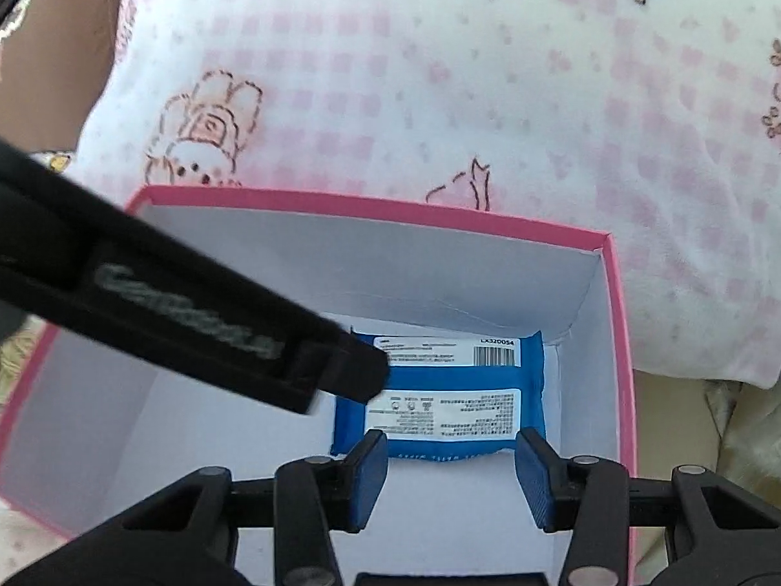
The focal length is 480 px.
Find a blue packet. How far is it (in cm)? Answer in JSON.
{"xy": [455, 397], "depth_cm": 28.1}
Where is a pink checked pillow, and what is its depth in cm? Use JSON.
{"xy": [595, 58], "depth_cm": 25.5}
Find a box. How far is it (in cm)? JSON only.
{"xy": [97, 428], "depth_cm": 23.1}
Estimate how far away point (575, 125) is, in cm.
27.4
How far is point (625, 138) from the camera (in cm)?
27.1
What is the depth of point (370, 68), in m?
0.282
